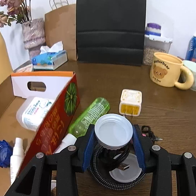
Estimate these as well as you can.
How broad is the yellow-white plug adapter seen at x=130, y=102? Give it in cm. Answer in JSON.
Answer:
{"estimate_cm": 3.8}
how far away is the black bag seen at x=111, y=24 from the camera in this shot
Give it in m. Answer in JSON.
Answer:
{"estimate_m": 0.324}
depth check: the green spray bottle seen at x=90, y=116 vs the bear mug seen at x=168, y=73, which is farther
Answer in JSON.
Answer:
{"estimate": "bear mug"}
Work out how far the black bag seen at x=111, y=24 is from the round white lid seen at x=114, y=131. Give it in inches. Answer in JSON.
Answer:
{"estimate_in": 14.2}
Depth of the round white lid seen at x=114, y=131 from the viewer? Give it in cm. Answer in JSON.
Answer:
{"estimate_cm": 10.8}
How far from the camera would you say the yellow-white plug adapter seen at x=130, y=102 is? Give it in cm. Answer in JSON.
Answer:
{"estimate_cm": 19.3}
